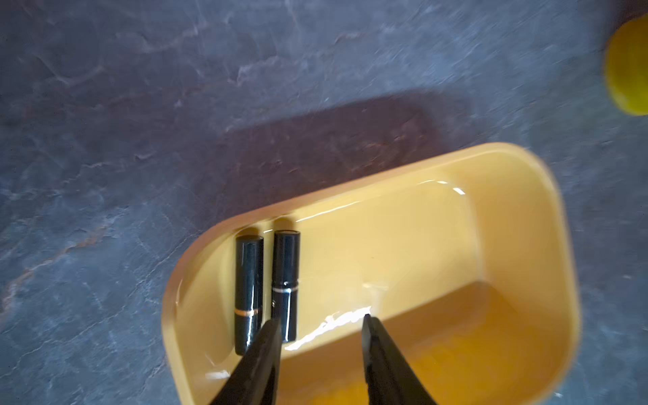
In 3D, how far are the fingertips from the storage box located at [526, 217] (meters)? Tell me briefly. About 0.168 m straight-line.
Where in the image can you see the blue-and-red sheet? I don't see the blue-and-red sheet anywhere in the frame.
